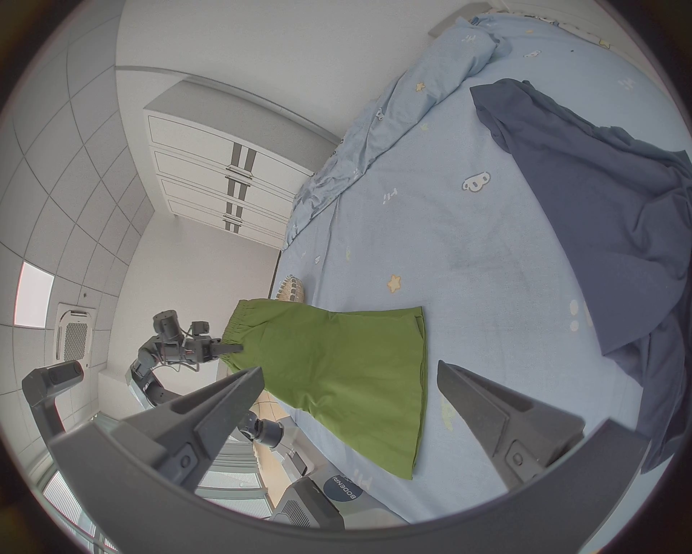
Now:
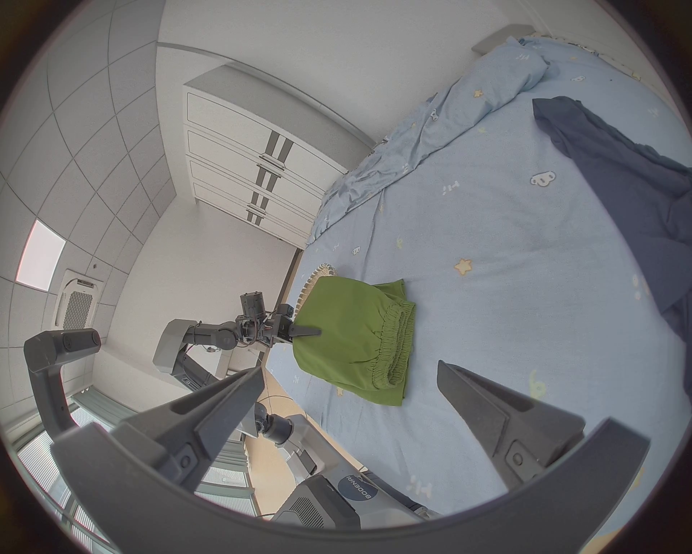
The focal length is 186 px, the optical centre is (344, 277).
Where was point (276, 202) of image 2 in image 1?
[251, 209]
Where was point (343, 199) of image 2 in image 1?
[307, 206]
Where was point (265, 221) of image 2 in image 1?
[243, 229]
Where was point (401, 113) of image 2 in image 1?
[363, 107]
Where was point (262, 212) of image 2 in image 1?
[239, 220]
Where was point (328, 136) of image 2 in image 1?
[291, 139]
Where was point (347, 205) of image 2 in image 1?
[310, 212]
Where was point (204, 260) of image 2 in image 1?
[190, 273]
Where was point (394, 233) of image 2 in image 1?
[344, 244]
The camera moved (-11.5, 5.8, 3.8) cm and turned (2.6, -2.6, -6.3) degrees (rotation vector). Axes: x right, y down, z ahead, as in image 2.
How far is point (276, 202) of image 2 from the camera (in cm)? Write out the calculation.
In image 1: (251, 209)
Lens distortion: too large to triangulate
Depth ≈ 184.5 cm
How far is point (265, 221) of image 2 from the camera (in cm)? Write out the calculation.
In image 1: (243, 229)
Lens distortion: too large to triangulate
Depth ≈ 224.7 cm
